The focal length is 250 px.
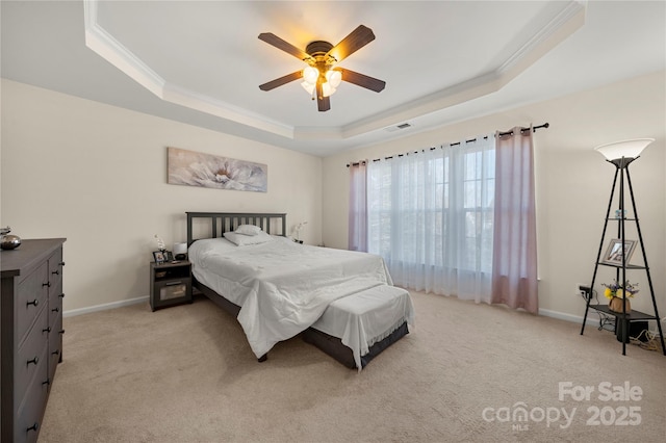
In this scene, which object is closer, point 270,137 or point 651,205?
point 651,205

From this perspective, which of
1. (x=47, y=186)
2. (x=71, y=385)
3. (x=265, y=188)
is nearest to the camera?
(x=71, y=385)

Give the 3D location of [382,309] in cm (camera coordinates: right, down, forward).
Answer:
(42, 74, 207)

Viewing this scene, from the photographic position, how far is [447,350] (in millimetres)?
2146

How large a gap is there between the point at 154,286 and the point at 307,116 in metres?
3.15

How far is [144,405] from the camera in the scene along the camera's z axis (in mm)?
1516

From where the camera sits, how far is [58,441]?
4.15ft

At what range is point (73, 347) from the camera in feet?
6.99

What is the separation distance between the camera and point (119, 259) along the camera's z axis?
124 inches

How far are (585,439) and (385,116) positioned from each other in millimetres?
3736

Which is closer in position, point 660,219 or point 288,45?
point 288,45

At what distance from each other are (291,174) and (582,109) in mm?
4296

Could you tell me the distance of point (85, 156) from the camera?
2.89 m

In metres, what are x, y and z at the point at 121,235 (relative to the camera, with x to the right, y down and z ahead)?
(-2.72, 0.18, 3.16)

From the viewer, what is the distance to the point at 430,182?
3846mm

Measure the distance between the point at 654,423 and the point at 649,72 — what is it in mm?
2990

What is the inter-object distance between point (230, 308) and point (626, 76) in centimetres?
454

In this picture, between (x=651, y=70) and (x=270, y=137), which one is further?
(x=270, y=137)

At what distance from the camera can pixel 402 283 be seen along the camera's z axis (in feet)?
13.7

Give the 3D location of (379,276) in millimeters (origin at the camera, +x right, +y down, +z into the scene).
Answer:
(566, 668, 3008)

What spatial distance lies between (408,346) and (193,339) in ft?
6.58

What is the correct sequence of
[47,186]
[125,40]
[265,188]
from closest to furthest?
[125,40], [47,186], [265,188]

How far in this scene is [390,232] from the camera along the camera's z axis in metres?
4.34
